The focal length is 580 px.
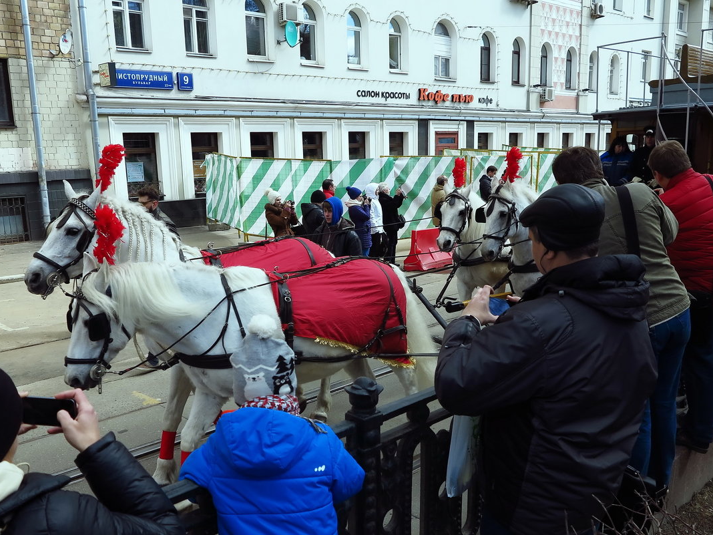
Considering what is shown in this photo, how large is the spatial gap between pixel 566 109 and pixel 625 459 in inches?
1135

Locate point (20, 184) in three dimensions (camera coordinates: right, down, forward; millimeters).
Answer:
(-8223, -2042, 14350)

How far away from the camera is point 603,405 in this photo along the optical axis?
190 cm

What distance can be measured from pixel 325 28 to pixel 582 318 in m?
19.2

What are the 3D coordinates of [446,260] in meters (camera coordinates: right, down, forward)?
(1.93, -0.14, 12.41)

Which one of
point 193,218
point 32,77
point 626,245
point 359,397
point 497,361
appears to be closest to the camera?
point 497,361

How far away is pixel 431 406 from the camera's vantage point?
5771 millimetres

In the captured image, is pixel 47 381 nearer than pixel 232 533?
No

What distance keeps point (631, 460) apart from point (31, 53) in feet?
51.0

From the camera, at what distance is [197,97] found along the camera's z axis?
1686 centimetres

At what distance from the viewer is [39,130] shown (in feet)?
46.9

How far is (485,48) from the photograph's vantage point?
81.2 feet

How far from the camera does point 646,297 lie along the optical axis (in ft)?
6.37

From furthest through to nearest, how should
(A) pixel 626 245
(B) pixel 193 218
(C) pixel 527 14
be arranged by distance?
(C) pixel 527 14 → (B) pixel 193 218 → (A) pixel 626 245

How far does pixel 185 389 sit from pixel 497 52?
938 inches

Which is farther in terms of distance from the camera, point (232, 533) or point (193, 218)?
point (193, 218)

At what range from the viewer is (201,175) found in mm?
17575

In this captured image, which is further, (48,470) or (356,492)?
(48,470)

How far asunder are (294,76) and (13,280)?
35.3 feet

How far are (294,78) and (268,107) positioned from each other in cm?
144

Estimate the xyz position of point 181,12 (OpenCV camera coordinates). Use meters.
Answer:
(-4.87, -7.09, 16.26)

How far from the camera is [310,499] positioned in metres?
1.93

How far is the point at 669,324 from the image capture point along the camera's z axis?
3.07m
